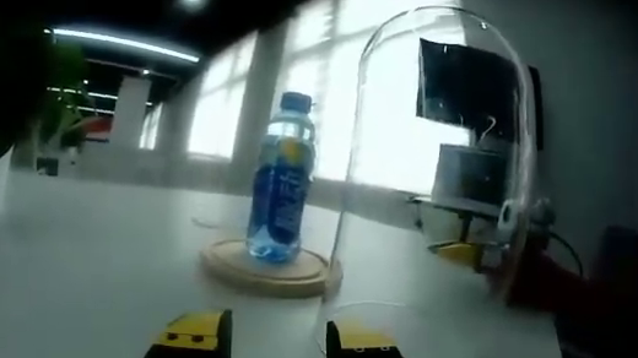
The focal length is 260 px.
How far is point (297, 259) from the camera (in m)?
0.345
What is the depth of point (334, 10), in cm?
189.6
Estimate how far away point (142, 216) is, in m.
0.496
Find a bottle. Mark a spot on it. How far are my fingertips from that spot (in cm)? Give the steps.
Where the fingertips would meet: at (283, 305), depth ≈ 12.4 cm
Bottle: at (284, 177), depth ≈ 29.6 cm
Ahead = object depth - fingertip depth = 29.6 - 12.4 = 17.2 cm
Right of the fingertips ≈ -0.3 cm
Down from the fingertips ≈ -8.2 cm
Total distance = √(ahead² + right² + down²) = √(17.2² + (-0.3)² + (-8.2)²) = 19.1 cm
